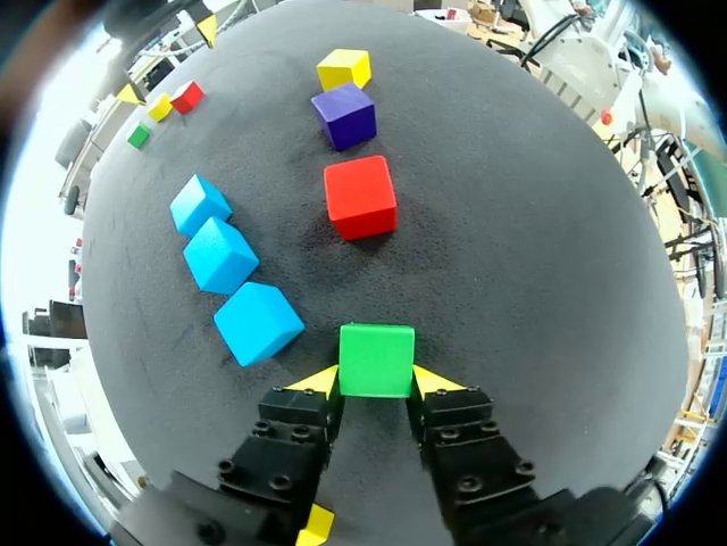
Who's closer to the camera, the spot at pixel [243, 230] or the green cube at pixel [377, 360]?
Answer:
The green cube at pixel [377, 360].
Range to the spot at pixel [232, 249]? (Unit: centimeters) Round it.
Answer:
11 cm.
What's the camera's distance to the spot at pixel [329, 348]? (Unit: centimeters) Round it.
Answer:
12 cm.
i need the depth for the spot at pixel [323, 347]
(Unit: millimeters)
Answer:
123 mm.
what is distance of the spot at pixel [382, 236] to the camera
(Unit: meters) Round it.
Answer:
0.13 m.
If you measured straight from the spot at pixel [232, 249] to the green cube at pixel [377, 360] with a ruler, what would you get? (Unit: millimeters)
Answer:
88 mm.
